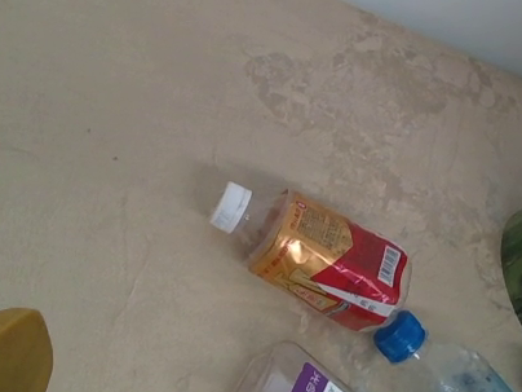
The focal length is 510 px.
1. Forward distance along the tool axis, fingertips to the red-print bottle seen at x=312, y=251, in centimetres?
Approx. 17.4 cm
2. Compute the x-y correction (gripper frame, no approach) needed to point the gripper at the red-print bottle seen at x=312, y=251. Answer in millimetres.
Right by 11 mm and down by 120 mm
